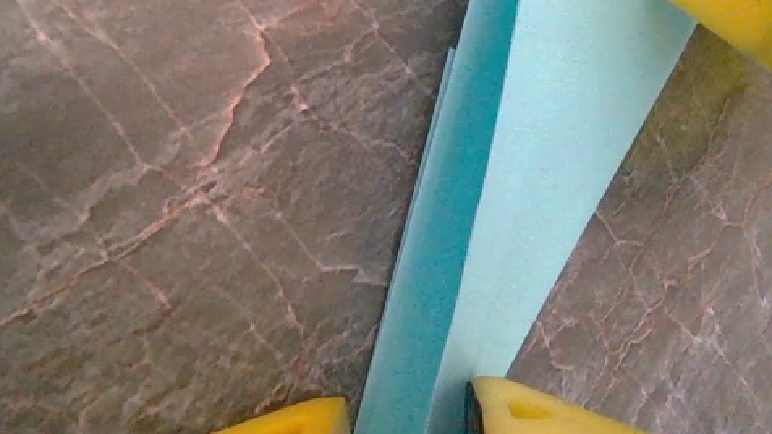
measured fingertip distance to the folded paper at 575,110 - 2.2 inches.
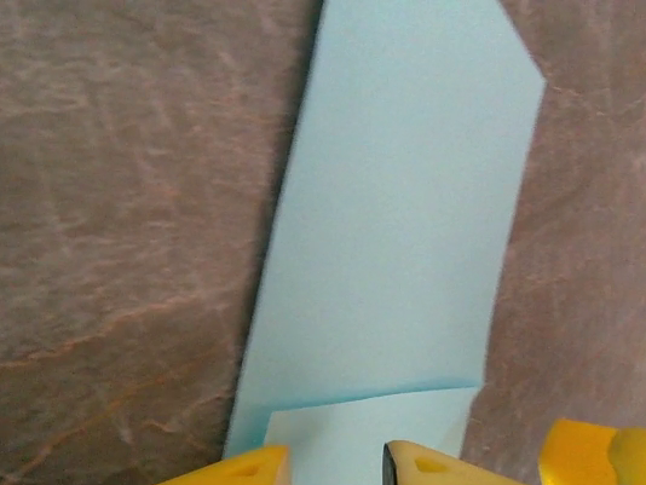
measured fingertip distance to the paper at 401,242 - 2.3 inches.
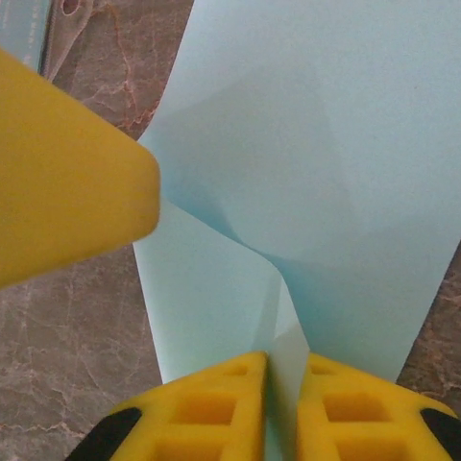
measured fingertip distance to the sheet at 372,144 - 2.4 inches.
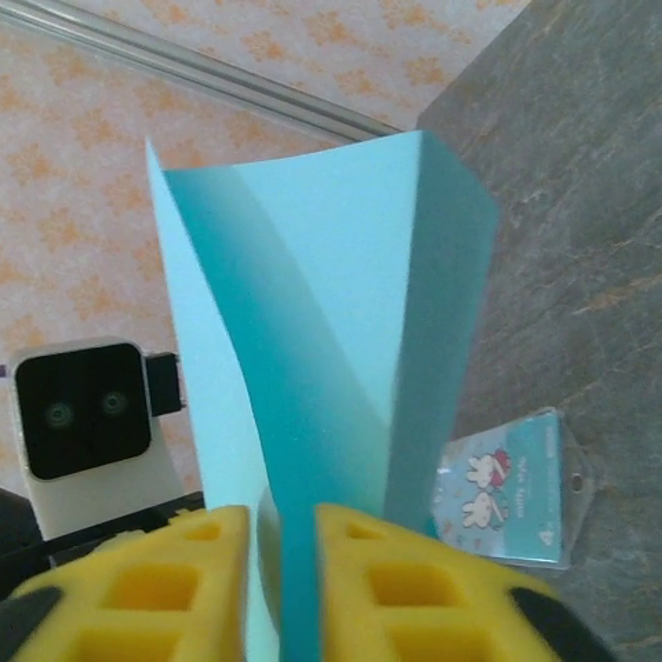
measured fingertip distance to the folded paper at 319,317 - 1.7 inches.
